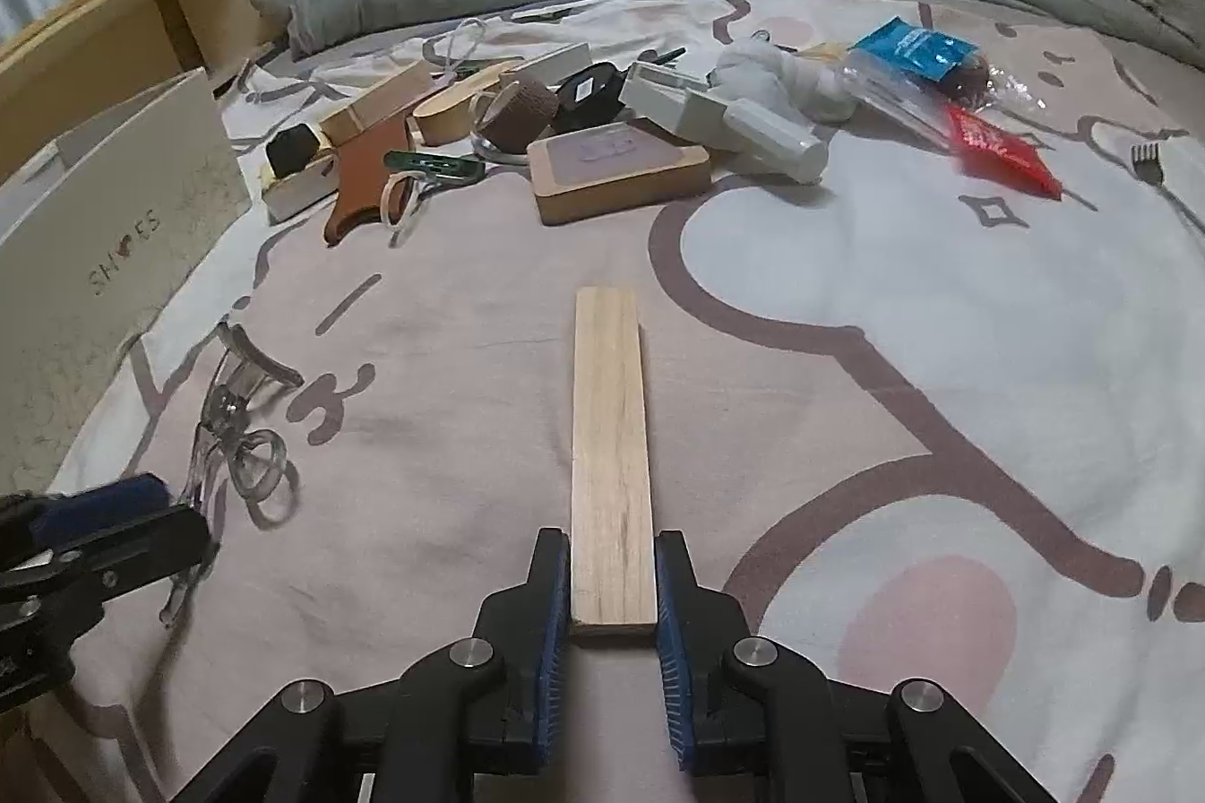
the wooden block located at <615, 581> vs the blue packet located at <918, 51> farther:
the blue packet
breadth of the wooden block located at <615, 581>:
0.7 inches
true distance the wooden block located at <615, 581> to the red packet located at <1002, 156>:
9.6 inches
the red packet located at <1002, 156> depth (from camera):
7.3 inches
